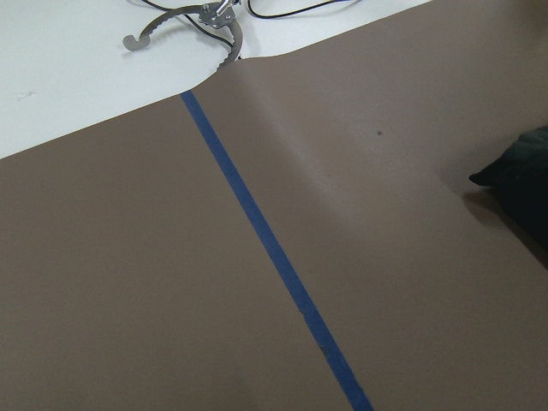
the spot at (44,244) compared to the spot at (198,354), nearer: the spot at (198,354)
the spot at (98,377) compared to the spot at (390,217), nearer: the spot at (98,377)
the spot at (187,394) compared to the spot at (280,160), nearer: the spot at (187,394)
